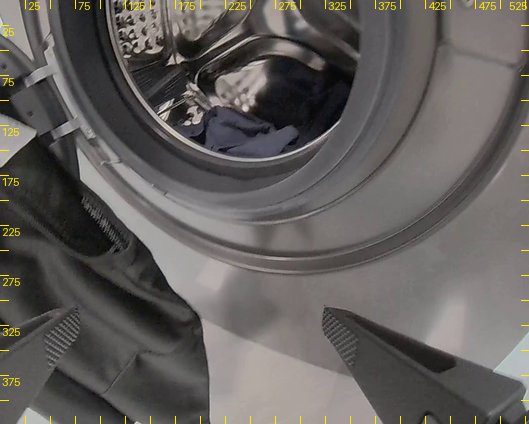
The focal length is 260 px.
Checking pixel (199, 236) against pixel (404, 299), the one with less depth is pixel (404, 299).
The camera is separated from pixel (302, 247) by 0.231 meters.
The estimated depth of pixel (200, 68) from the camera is 0.479 meters.
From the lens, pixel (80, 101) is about 0.239 meters away.
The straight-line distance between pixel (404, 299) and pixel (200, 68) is 0.515 meters.
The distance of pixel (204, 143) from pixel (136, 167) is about 0.111 meters.
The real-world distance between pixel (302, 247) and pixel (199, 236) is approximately 0.126 meters.
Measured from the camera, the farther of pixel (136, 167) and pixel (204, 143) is pixel (204, 143).
